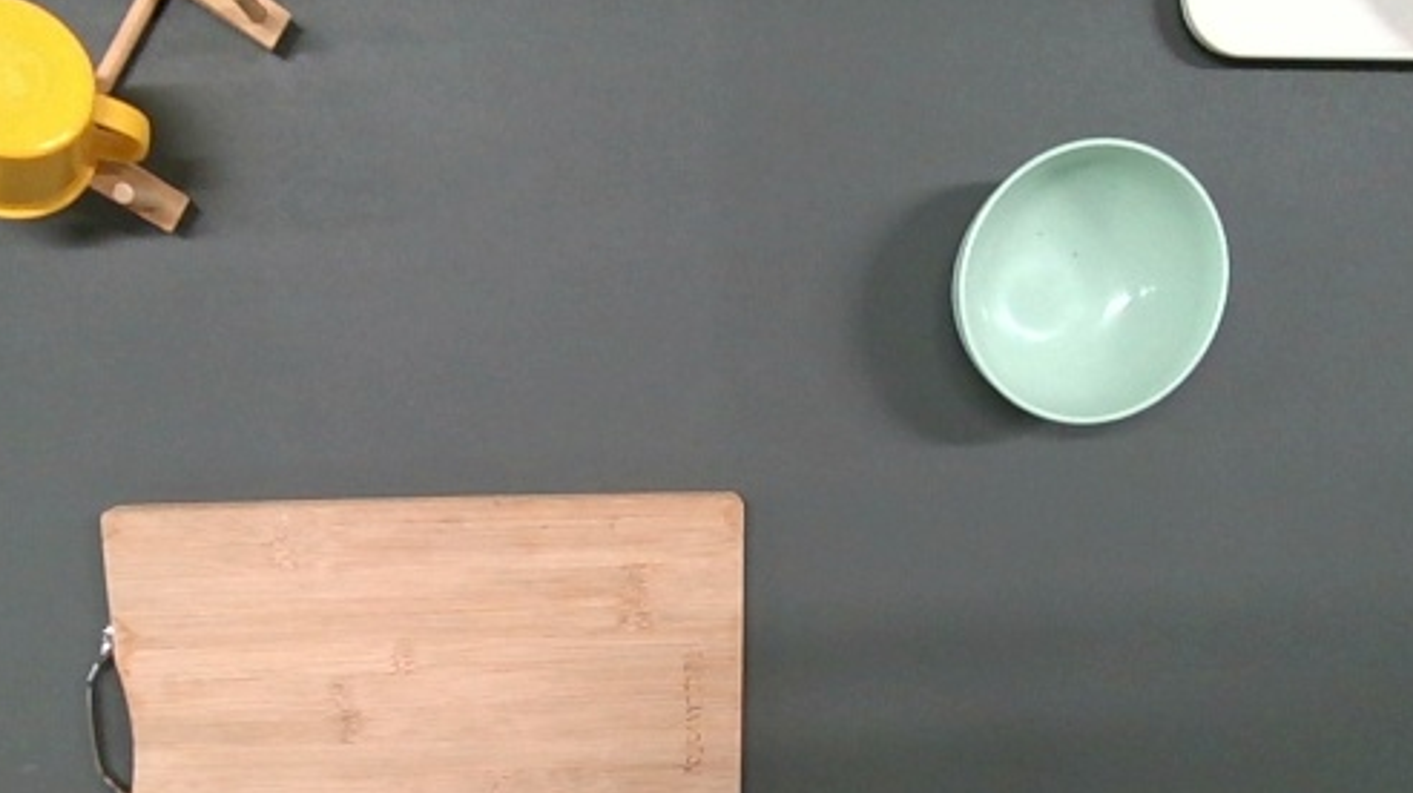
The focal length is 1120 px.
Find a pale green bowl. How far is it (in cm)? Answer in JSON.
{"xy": [1087, 283], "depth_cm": 57.5}
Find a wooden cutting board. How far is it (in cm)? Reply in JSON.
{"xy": [429, 711], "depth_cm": 59.7}
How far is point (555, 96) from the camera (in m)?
0.551
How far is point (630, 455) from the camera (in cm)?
58.7
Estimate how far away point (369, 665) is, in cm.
59.0
